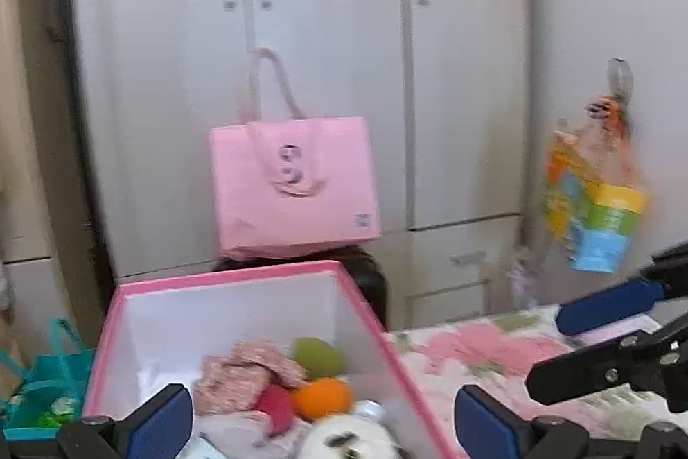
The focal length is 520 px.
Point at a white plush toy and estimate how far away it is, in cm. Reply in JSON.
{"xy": [353, 457], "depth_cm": 30.7}
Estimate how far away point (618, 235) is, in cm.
89.3
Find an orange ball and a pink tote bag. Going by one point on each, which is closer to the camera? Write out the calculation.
Orange ball: at (324, 396), depth ~ 42.9 cm
Pink tote bag: at (294, 184), depth ~ 100.2 cm
Compare the depths: 42.9 < 100.2
Answer: orange ball
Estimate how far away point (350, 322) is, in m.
0.443
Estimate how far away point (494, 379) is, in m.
0.479
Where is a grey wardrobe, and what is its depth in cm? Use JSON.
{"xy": [312, 17], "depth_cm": 98.8}
